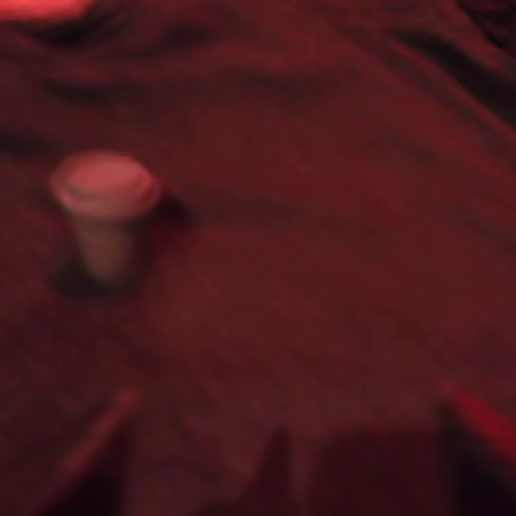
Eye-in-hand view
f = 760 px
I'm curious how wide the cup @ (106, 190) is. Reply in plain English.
For the cup @ (106, 190), the width is 3.5 cm.
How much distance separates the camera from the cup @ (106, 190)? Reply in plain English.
The distance from the camera to the cup @ (106, 190) is 27.1 cm.
